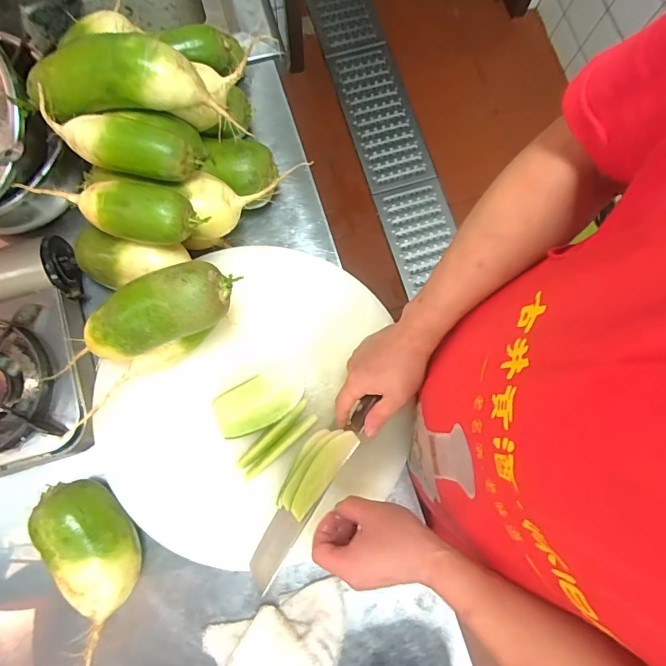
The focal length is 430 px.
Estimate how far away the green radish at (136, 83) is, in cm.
49.4
